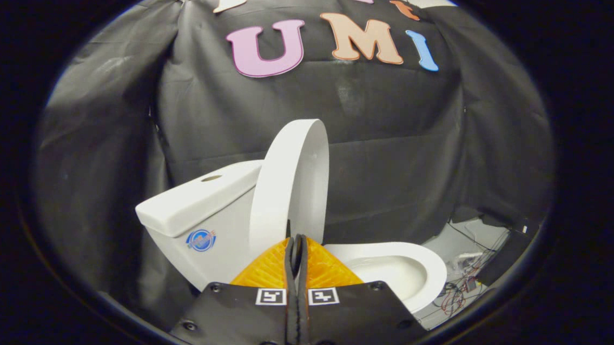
ok so the spot at (197,244) and the bowl at pixel (426,267), which one is further away from the camera in this shot
Answer: the bowl at pixel (426,267)
Pick the farther one: the toilet lid at pixel (285,185) or the tank at pixel (204,202).
Answer: the tank
Pick the nearer of the spot at (350,95) and the small round sticker at pixel (200,239).
Answer: the small round sticker at pixel (200,239)
Which is at a greater distance from the camera, the spot at (149,202) or the spot at (257,51)?
Answer: the spot at (257,51)
How far away does the spot at (252,159) sit from the point where this was shot?
Answer: 60.6 cm
Checking: how far is the spot at (327,113) from my camera right now?
Answer: 59.5 cm
How far away from the viewer does the spot at (355,64) sit?
Answer: 53.0 cm
how far is the small round sticker at pixel (200,239) from the tank at pixel (204,202) in real life
Answer: 6.1 cm
